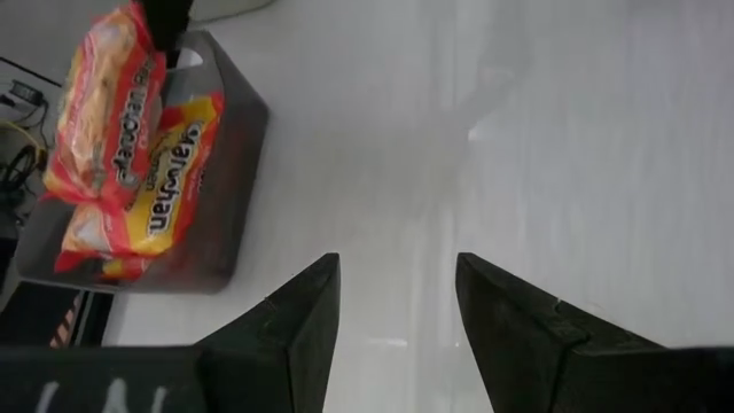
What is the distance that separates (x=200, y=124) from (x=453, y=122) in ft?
0.592

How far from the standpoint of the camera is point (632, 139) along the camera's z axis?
218mm

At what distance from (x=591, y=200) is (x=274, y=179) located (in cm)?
22.7

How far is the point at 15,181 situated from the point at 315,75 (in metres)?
2.338

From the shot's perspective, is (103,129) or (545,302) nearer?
(545,302)

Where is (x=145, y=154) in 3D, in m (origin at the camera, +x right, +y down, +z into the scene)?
(-0.142, -0.035, 0.233)

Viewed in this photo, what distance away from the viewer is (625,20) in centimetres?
24.2

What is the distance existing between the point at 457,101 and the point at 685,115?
0.134 metres

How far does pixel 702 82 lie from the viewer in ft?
0.702

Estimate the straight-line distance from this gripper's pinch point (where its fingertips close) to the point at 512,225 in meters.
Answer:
0.142

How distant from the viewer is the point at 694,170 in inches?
7.96

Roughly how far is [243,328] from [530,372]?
0.053 meters

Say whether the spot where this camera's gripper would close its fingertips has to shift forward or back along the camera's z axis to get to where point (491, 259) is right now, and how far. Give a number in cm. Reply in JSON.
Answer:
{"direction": "forward", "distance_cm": 11.6}

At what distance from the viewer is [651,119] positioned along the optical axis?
8.57 inches

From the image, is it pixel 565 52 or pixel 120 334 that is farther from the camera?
pixel 120 334

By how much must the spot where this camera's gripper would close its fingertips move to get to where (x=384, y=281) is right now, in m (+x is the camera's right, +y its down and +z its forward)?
(0.000, 0.028, 0.136)

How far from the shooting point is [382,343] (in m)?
0.233

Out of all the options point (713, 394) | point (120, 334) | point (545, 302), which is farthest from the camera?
point (120, 334)

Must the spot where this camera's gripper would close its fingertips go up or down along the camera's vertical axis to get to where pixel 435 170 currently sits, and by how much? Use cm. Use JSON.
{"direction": "up", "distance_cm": 4.6}

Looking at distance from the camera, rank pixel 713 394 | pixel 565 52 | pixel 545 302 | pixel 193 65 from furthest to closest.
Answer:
1. pixel 193 65
2. pixel 565 52
3. pixel 545 302
4. pixel 713 394

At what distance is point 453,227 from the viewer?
0.240m

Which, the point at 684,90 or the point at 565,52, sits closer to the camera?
the point at 684,90

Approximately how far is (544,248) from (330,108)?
0.195 meters

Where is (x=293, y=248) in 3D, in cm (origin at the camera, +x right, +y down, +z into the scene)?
(-5.8, 2.9, 27.9)

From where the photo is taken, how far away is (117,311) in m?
0.321

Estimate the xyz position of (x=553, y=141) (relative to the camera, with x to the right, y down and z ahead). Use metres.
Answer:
(0.116, -0.043, 0.234)

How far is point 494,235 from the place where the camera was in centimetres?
23.0
